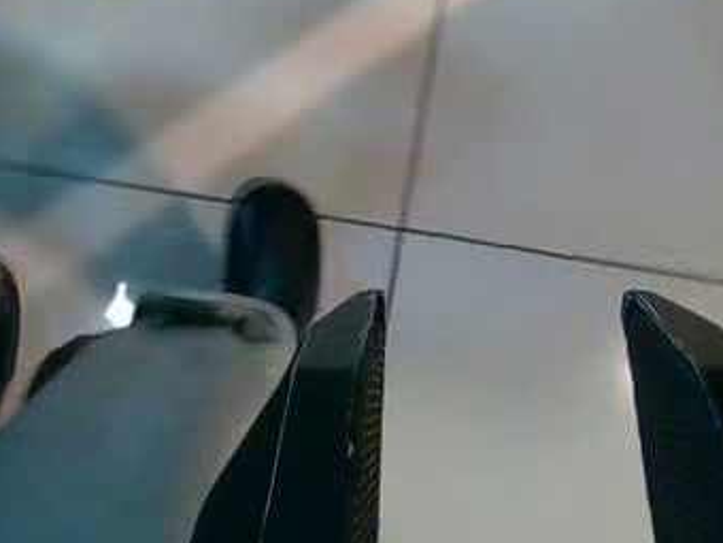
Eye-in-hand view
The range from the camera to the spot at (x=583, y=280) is 67cm.
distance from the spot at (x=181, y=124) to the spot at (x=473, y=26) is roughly 23cm
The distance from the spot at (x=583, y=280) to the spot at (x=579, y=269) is 1cm.
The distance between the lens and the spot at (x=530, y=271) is 67cm.
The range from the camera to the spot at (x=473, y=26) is 63cm.
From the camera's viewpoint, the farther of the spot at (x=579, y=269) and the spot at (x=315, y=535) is the spot at (x=579, y=269).
